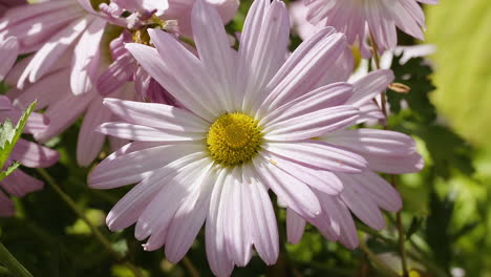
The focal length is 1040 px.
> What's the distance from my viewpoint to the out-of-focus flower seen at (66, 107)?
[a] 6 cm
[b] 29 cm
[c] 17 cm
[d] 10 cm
b
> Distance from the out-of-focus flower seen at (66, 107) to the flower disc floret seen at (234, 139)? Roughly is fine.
5 cm
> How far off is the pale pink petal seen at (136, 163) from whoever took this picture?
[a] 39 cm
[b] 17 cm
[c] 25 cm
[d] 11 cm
c
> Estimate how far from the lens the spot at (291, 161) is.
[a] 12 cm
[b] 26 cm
b
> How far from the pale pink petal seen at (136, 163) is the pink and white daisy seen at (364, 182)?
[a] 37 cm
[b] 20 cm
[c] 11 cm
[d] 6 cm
d
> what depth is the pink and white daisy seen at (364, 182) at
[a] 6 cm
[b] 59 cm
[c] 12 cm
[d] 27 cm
d
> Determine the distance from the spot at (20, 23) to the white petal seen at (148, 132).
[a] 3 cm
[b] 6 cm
b
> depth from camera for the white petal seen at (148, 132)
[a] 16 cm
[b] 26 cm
b
